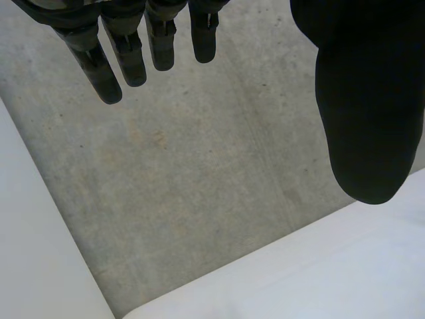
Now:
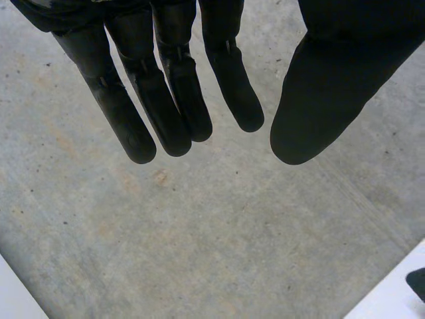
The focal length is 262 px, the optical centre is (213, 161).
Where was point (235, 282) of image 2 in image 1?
[186, 218]
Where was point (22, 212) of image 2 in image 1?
[49, 128]
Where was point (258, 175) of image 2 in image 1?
[223, 157]
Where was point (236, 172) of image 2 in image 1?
[209, 151]
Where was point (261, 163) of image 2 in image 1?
[227, 150]
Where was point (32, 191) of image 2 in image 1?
[61, 115]
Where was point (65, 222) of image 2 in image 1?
[81, 146]
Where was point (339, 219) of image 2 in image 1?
[262, 200]
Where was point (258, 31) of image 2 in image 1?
[258, 59]
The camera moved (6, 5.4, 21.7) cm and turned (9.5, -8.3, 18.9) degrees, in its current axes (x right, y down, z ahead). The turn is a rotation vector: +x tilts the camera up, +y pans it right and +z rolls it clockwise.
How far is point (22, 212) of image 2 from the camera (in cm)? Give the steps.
In image 1: (49, 128)
Lens distortion: small
With the camera's turn undone = (49, 128) rotated by (-9.5, 8.3, -18.9) degrees = (101, 217)
Disparity in x = 101 - 22 = 79 px
Pixels from centre = 101 - 213 = -112 px
Depth = (focal length × move right - pixels from centre × move ahead) / disparity = (262 × 6 - (-112) × 21.7) / 79 = (1572 - (-2430.4)) / 79 = 4002.4 / 79 = 50.7 cm
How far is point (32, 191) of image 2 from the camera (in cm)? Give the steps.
In image 1: (61, 115)
Lens distortion: small
With the camera's turn undone = (61, 115) rotated by (-9.5, 8.3, -18.9) degrees = (108, 202)
Disparity in x = 108 - 32 = 76 px
Pixels from centre = 108 - 213 = -105 px
Depth = (focal length × move right - pixels from centre × move ahead) / disparity = (262 × 6 - (-105) × 21.7) / 76 = (1572 - (-2278.5)) / 76 = 3850.5 / 76 = 50.7 cm
